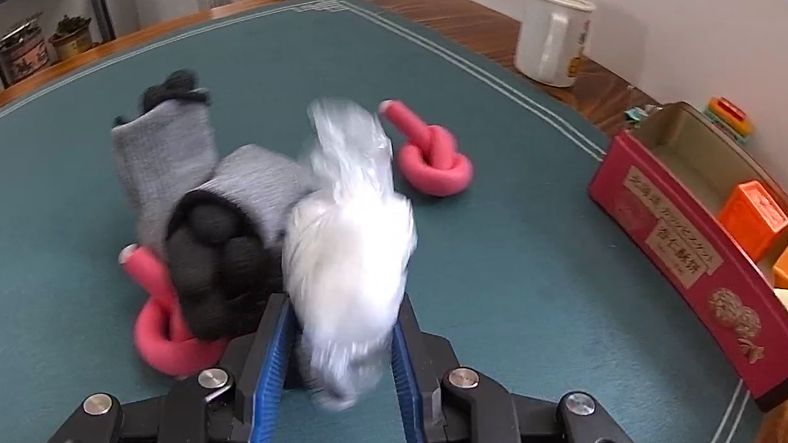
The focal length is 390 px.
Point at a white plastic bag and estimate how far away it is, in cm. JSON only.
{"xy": [349, 257], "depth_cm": 9.9}
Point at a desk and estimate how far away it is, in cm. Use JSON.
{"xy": [459, 87], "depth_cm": 35.9}
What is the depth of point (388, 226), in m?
0.105
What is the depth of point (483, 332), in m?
0.182
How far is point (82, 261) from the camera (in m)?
0.222
